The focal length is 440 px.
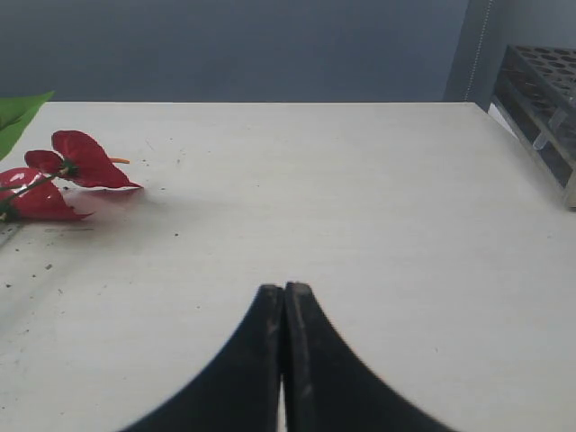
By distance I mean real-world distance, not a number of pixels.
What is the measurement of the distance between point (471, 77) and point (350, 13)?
304 mm

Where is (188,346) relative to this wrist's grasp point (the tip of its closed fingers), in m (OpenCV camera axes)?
(-0.067, 0.071, 0.186)

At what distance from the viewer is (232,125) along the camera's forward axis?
0.577m

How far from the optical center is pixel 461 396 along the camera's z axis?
0.281 m

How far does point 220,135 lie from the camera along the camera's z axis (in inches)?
21.80

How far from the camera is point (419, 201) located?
0.450m

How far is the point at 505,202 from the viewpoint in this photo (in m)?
0.450

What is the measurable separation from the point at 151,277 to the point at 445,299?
0.760 feet

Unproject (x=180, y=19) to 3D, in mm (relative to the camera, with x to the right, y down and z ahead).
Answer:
(-191, -319, 804)

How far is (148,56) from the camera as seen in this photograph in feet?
2.743

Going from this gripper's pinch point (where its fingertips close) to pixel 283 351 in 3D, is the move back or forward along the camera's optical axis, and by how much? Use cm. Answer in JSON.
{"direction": "back", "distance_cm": 2.9}

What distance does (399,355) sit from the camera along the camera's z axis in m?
0.304

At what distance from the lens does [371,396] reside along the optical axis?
0.068 metres

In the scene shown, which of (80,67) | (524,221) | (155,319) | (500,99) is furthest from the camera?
(80,67)

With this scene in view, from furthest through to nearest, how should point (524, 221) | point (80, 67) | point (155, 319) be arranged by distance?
point (80, 67) > point (524, 221) > point (155, 319)

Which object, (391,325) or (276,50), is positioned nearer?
(391,325)

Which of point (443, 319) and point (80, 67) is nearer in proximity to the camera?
point (443, 319)

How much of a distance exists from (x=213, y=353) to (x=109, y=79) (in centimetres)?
70.4

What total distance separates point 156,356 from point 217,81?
2.193 feet

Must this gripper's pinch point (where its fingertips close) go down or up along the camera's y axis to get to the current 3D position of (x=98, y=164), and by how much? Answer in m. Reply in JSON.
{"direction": "up", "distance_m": 0.062}

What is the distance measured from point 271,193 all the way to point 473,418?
0.263 metres

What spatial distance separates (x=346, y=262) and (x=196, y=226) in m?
0.142

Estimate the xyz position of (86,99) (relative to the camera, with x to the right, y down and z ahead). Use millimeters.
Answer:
(-388, -189, 869)

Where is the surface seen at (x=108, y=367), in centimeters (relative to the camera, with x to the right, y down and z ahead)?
(-11.6, 11.2, 29.2)

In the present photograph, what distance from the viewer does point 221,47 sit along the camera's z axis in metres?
0.840

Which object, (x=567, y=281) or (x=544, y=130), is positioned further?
(x=544, y=130)

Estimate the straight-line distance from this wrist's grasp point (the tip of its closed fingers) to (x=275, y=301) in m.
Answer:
0.018
